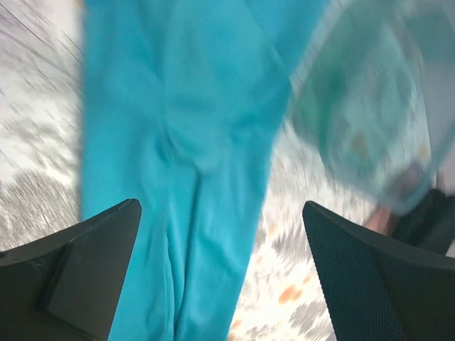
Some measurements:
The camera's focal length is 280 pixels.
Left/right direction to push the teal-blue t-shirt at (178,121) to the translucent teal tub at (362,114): right.
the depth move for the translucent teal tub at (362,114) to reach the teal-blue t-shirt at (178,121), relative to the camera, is closer
